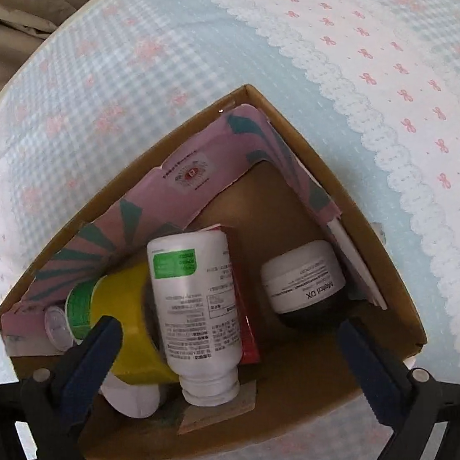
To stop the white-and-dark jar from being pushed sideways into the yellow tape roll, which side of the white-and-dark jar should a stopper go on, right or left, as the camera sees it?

left

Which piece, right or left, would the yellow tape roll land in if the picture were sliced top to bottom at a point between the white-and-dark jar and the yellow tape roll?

left

